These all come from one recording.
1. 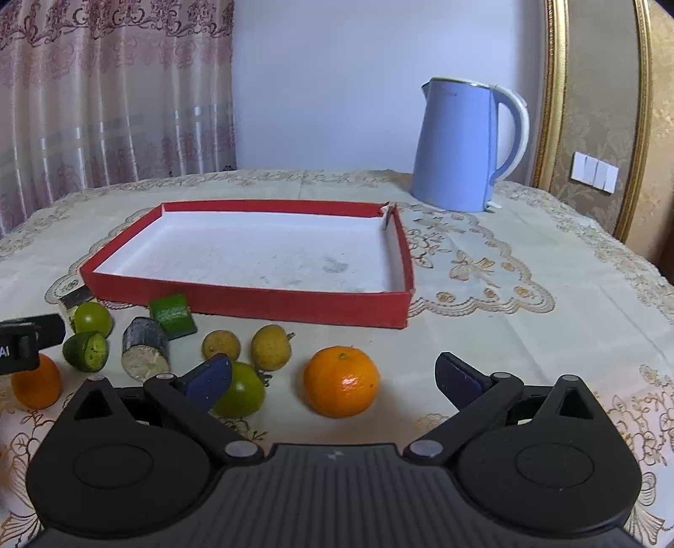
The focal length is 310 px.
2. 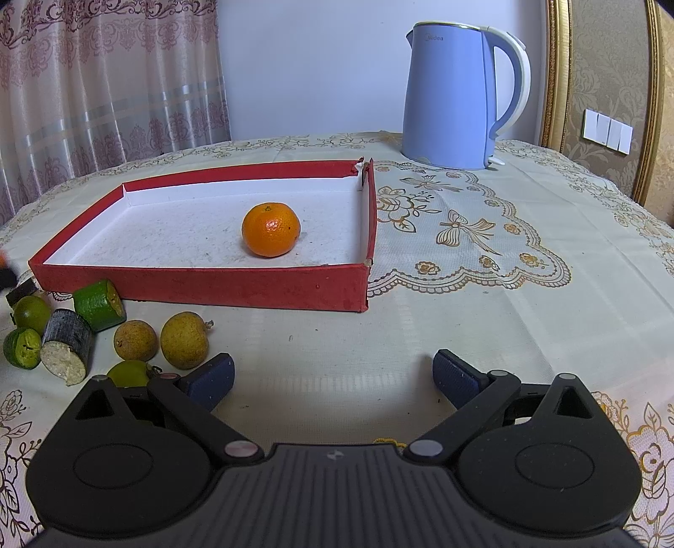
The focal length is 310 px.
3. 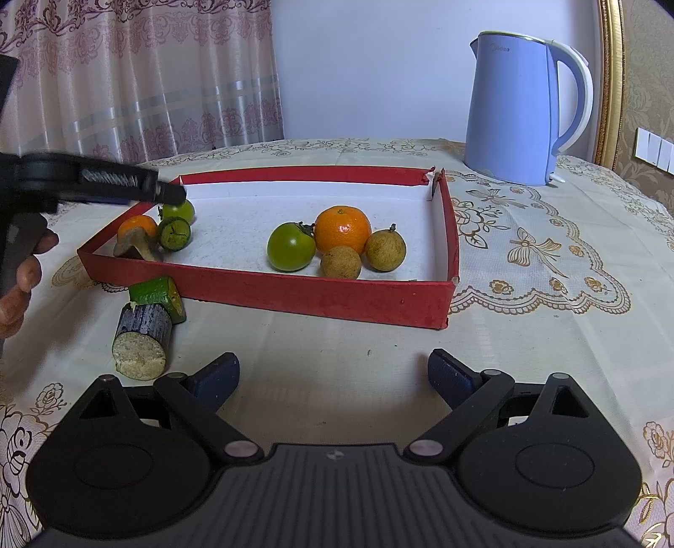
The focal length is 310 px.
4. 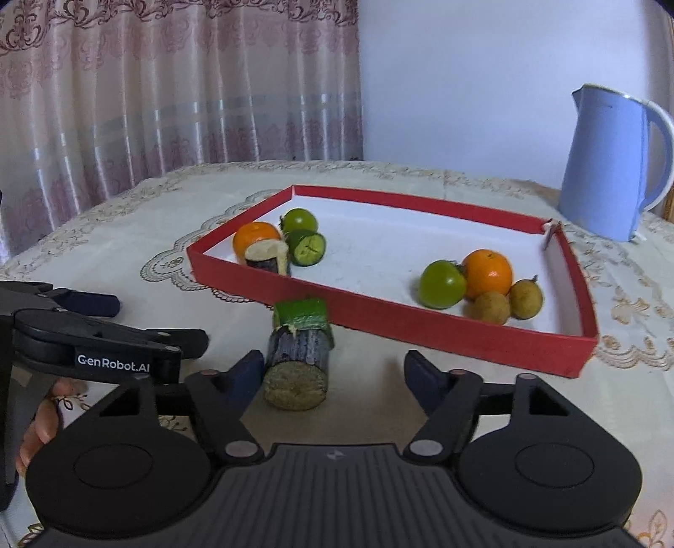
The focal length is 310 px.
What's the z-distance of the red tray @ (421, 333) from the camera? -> Roughly 17.9 cm
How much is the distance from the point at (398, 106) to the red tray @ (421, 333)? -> Roughly 115.6 cm
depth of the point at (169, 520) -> Roughly 3.4 cm
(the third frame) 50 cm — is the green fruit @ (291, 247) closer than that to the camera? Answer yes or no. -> Yes
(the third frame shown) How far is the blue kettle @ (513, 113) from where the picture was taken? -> Roughly 33.3 cm
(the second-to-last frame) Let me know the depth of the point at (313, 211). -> Roughly 29.6 cm
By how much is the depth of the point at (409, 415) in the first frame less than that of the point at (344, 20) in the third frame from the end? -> 60.6 cm
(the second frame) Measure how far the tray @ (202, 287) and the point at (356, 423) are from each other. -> Roughly 11.6 cm
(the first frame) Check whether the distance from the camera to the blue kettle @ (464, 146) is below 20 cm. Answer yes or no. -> No
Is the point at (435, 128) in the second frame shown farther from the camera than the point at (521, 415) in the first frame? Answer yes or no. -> Yes
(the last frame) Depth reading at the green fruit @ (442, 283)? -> Roughly 20.3 cm
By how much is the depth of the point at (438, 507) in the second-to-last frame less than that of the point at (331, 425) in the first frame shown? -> 12.4 cm
